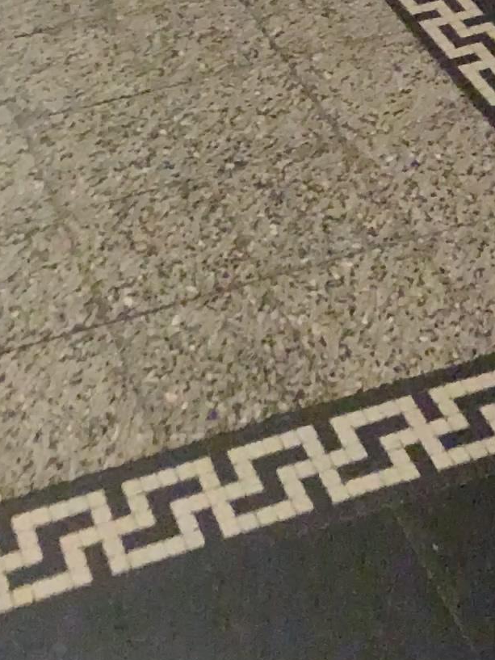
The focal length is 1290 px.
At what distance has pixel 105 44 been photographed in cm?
189

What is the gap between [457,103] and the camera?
1.80 metres

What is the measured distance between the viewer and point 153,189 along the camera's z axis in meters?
1.67

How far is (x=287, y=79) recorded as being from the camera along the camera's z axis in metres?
1.83

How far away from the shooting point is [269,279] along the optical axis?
61.7 inches

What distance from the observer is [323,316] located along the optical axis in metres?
1.53

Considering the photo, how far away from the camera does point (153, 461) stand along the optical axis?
1.39 metres

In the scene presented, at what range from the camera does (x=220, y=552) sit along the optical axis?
132 cm
